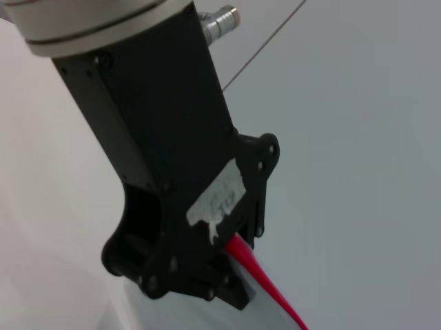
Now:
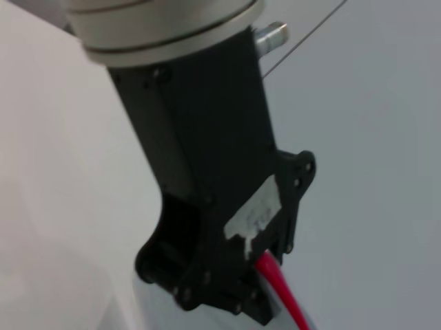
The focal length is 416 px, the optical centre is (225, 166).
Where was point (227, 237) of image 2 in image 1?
[191, 223]
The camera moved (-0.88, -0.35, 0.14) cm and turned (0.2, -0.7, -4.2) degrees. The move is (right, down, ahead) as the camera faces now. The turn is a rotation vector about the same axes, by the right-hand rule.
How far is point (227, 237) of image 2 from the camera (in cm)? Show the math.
Same point in image 1: (191, 223)
Lens distortion: small
Corrected for the turn = (191, 223) rotated by (-0.2, 0.7, 4.2) degrees = (192, 222)
Parallax in x = 192 - 227 = -35 px
Pixels from centre = 192 - 225 = -33 px
Depth = (focal length · move right - pixels from centre · move ahead) / parallax = (416 · (-0.88) - (-33) · 0.14) / (-35) = (-366.08 - (-4.62)) / (-35) = -361.46 / (-35) = 10.3 cm
